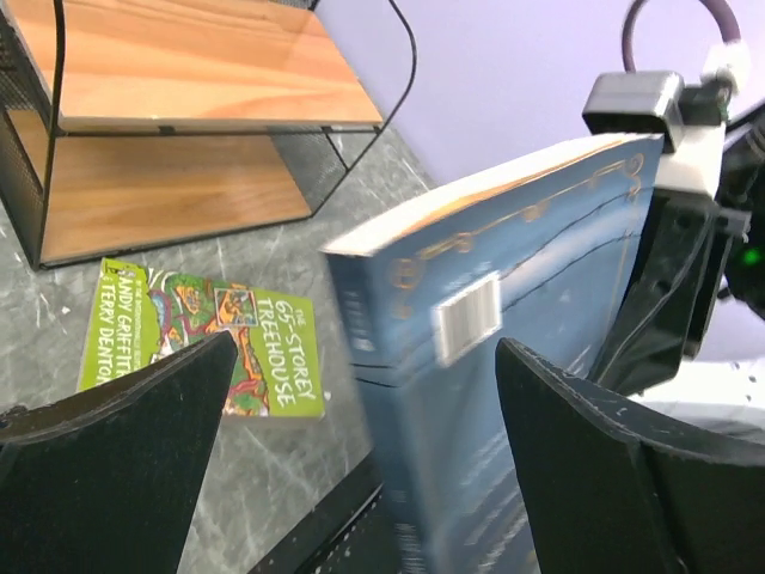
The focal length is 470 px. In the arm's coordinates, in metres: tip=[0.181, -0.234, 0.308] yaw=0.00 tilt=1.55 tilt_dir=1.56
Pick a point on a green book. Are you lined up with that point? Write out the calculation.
Green book: pixel (150, 313)
Where the gripper would land if it went straight down: (362, 345)
Gap right in the image ≈ -0.044 m
Gap up in the image ≈ 0.142 m
Image right, in the arm's axes = (cos(yaw), sin(yaw)) = (cos(0.00), sin(0.00)) = (1.000, 0.000)
Image up, in the arm's axes = (-sin(yaw), cos(yaw)) = (0.000, 1.000)
Move = gap right × image right + gap up × image up = -0.044 × (1.000, 0.000) + 0.142 × (0.000, 1.000) = (-0.044, 0.142) m
New position = tip + move = (0.181, -0.234) + (-0.044, 0.142) = (0.137, -0.092) m
Distance to move = √((-0.044)² + 0.142²) = 0.149 m
Lined up (within 0.02 m)? 0.149 ≥ 0.02, so no
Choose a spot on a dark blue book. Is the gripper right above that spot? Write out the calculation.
Dark blue book: pixel (519, 250)
Where the gripper would land if it went straight down: (362, 345)
Gap right in the image ≈ 0.042 m
Gap up in the image ≈ 0.037 m
Image right, in the arm's axes = (cos(yaw), sin(yaw)) = (cos(0.00), sin(0.00)) = (1.000, 0.000)
Image up, in the arm's axes = (-sin(yaw), cos(yaw)) = (0.000, 1.000)
Move = gap right × image right + gap up × image up = 0.042 × (1.000, 0.000) + 0.037 × (0.000, 1.000) = (0.042, 0.037) m
New position = tip + move = (0.181, -0.234) + (0.042, 0.037) = (0.223, -0.197) m
Distance to move = √(0.042² + 0.037²) = 0.056 m
Lined up (within 0.02 m)? 0.056 ≥ 0.02, so no
